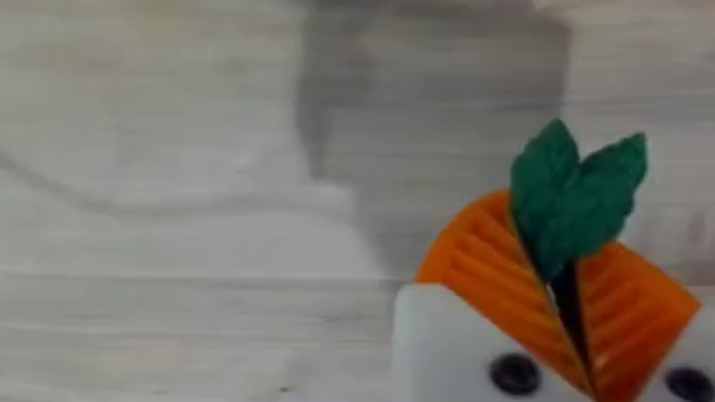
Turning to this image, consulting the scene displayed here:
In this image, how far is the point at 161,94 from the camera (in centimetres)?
28.3

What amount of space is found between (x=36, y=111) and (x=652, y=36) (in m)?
0.269

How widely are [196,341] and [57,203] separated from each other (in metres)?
0.095

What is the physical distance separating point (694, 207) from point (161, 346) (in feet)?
0.909

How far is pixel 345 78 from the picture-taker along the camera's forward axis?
283mm

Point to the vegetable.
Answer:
[571, 200]

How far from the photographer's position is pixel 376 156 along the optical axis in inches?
11.70

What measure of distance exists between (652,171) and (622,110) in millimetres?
36

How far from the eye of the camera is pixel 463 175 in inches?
11.91

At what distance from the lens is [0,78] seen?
0.278 m

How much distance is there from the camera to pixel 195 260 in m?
0.313

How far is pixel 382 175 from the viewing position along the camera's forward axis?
0.301m

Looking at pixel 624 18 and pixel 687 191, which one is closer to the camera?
pixel 624 18

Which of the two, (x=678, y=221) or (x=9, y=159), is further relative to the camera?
(x=678, y=221)

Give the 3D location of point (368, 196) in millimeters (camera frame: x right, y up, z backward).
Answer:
(5, 2, -304)

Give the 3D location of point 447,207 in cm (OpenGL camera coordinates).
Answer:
(4.3, -0.3, -30.8)

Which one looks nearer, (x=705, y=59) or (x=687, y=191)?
(x=705, y=59)

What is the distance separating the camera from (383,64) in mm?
282
